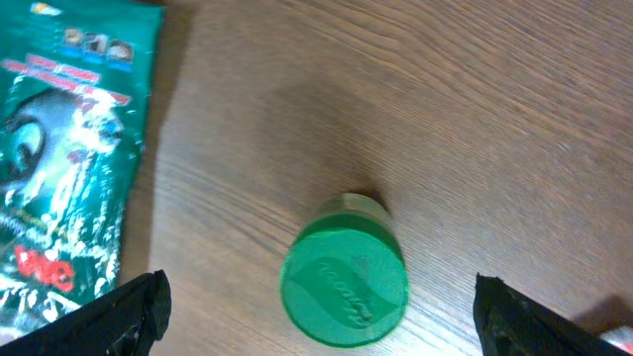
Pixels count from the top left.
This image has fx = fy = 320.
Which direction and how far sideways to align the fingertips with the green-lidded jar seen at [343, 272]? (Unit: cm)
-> 1.5cm to the right
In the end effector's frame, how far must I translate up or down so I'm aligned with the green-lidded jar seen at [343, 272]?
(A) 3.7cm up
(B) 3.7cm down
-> B
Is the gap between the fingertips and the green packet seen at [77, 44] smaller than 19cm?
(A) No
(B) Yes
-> A
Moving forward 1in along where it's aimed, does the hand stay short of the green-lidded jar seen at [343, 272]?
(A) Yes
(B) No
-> A
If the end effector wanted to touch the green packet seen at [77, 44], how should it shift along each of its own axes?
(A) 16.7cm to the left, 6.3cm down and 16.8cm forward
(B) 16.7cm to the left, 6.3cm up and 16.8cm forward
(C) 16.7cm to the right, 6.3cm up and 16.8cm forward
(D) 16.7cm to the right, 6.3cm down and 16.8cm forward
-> B
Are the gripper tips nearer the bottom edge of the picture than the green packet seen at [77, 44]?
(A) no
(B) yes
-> B
